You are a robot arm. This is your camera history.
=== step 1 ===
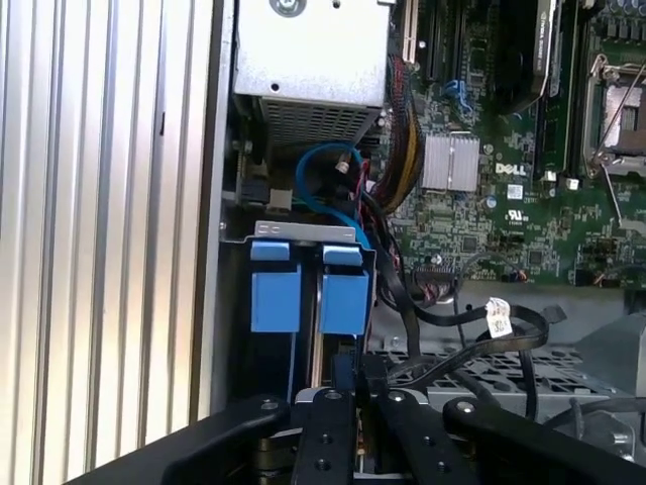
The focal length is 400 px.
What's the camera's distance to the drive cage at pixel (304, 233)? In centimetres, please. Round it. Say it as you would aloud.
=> seventeen centimetres
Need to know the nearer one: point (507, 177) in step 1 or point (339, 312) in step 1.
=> point (339, 312) in step 1
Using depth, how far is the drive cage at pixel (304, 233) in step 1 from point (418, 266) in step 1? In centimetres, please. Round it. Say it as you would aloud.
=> seventeen centimetres
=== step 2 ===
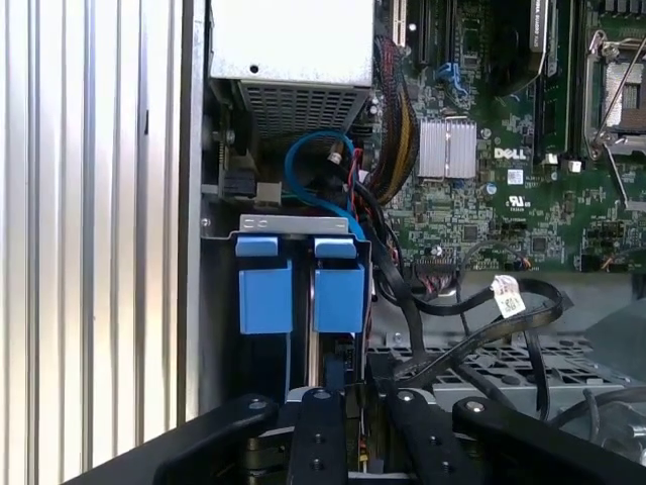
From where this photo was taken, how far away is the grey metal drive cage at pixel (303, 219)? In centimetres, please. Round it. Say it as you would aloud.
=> sixteen centimetres
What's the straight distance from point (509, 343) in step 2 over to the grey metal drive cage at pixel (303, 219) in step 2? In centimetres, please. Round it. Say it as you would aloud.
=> twenty-three centimetres
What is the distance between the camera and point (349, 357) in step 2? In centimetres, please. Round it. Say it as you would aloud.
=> seventeen centimetres
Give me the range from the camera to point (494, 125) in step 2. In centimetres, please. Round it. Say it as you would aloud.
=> thirty-one centimetres
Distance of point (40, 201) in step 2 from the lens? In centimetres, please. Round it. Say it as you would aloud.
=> thirty centimetres
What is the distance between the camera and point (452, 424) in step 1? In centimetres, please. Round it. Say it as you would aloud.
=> ten centimetres
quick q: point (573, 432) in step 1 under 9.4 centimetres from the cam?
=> no
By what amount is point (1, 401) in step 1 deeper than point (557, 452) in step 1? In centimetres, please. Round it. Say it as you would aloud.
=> twenty-three centimetres
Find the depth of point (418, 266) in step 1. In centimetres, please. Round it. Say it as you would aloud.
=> thirty-two centimetres
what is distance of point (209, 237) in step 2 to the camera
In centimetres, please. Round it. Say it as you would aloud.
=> sixteen centimetres
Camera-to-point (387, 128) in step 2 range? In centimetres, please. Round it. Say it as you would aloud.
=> twenty-three centimetres
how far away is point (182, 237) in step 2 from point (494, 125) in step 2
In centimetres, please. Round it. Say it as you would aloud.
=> twenty-six centimetres
